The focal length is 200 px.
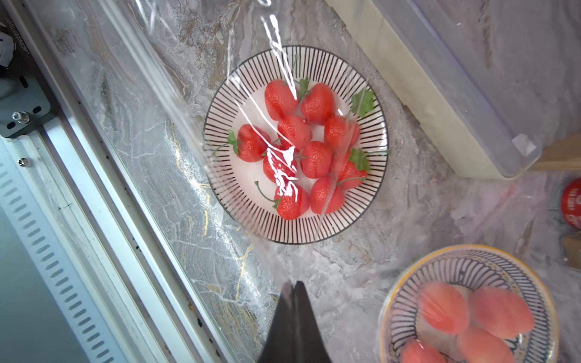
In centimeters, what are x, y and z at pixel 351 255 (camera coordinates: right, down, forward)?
(8.0, 9.4, 26.5)

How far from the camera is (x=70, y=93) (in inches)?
10.07

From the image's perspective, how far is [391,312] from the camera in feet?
0.811

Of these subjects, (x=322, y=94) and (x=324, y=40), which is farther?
(x=324, y=40)

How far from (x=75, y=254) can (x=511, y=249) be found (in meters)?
0.564

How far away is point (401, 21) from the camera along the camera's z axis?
0.205 metres

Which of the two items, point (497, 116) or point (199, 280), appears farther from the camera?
point (199, 280)

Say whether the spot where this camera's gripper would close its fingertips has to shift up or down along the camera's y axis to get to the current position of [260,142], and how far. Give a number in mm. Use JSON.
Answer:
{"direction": "up", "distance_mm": 88}

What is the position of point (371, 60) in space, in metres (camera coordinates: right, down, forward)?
(0.103, -0.140, 0.260)

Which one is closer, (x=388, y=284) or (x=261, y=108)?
(x=261, y=108)

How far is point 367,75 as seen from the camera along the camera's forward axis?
26.5cm

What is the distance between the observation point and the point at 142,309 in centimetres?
26.1

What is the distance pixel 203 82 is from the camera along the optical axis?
10.18 inches

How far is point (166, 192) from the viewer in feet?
0.850

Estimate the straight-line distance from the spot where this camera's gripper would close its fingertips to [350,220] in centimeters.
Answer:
14.6

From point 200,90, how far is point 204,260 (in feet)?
0.665

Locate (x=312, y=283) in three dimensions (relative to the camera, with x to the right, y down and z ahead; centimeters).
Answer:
(2.9, 12.8, 26.4)

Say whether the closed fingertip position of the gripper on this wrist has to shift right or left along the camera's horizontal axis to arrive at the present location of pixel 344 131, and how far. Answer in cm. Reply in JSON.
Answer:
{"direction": "right", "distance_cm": 5.8}

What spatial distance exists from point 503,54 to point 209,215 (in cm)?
43.1

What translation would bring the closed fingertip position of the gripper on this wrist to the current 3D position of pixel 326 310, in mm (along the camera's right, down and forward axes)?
(46, 111, 170)

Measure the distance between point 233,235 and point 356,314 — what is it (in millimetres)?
188

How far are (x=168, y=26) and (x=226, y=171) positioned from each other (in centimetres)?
19.1

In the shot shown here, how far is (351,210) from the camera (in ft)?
0.756

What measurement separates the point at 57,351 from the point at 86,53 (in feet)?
1.151

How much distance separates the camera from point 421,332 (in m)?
0.253
